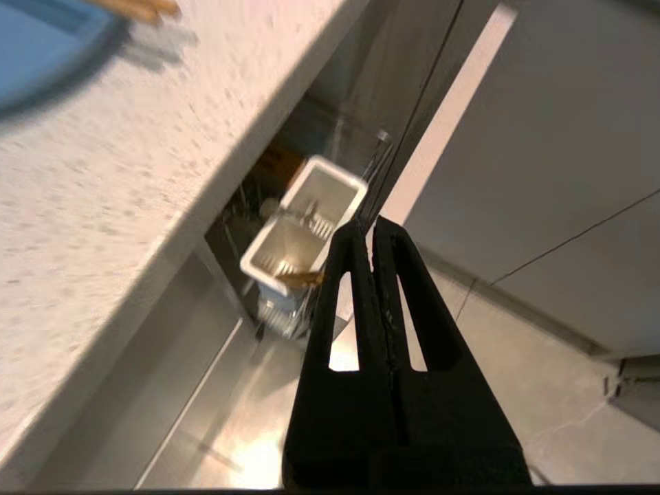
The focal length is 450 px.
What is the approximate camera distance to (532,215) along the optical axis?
72.0 centimetres

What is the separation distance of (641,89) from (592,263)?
37.8cm

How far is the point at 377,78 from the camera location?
605 mm

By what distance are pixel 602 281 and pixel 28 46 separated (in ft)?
2.856

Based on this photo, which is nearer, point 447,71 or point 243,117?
point 243,117

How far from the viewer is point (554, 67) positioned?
0.478 m

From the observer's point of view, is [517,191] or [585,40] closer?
[585,40]

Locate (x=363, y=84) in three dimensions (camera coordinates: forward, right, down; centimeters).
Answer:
(61.6, 4.5, -22.3)

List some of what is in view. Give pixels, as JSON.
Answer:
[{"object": "pulled-out dish rack", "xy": [301, 233]}]

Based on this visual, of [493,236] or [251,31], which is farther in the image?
[493,236]

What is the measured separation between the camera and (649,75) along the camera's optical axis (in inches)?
17.28

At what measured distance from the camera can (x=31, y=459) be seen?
207mm

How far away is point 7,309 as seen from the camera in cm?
20.7

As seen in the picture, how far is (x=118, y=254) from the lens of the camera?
223 millimetres

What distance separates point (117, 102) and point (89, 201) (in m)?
0.063

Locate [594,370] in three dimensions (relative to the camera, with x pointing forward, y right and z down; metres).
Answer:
(1.029, 0.620, 0.290)

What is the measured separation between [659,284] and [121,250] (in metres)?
0.816

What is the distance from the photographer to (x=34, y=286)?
213 mm
